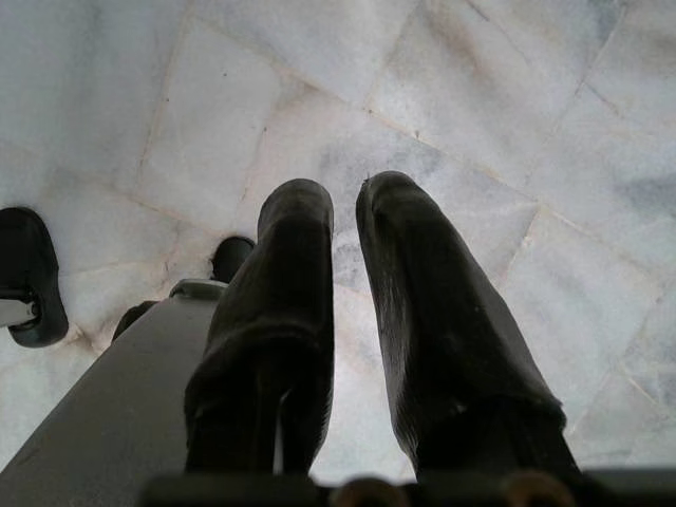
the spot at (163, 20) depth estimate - 613 millimeters
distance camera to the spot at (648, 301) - 751 millimeters
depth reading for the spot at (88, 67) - 607 millimeters
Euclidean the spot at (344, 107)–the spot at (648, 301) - 626 millimeters
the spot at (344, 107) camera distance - 640 millimeters
